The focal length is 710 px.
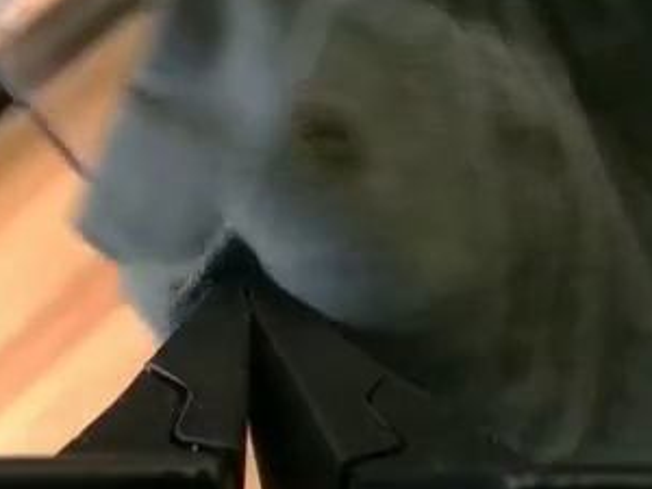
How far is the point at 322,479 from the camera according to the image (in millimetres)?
70

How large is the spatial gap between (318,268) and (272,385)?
0.025 metres

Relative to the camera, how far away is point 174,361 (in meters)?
0.076

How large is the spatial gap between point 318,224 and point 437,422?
43 mm

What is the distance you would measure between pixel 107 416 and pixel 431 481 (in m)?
0.030

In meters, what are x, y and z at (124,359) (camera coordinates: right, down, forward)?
(-0.078, 0.045, 0.266)

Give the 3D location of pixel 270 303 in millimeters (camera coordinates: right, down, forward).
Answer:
(-8, 8, 97)

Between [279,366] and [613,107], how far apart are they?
0.438 ft

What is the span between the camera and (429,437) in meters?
0.066

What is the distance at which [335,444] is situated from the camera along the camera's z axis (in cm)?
6.6

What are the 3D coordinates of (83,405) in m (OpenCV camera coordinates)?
(-0.092, 0.061, 0.259)

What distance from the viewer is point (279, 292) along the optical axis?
101 mm

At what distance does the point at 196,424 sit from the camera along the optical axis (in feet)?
0.207

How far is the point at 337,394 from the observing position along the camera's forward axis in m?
0.073

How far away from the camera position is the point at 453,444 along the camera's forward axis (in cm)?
6.5

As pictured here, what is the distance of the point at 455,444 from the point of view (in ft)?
0.214
